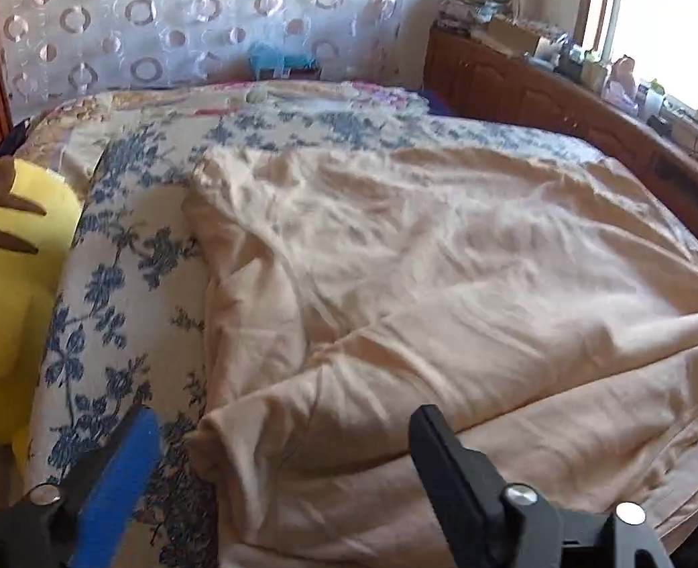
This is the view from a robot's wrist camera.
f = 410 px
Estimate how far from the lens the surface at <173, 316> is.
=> 19.4 cm.
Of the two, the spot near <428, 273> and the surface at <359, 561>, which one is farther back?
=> The spot near <428, 273>.
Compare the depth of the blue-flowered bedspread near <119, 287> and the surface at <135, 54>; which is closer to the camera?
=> The blue-flowered bedspread near <119, 287>.
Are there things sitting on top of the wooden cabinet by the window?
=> Yes, several small items.
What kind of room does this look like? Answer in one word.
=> Bedroom
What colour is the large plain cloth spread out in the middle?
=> The cloth is beige.
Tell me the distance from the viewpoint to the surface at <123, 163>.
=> 30.0 cm.
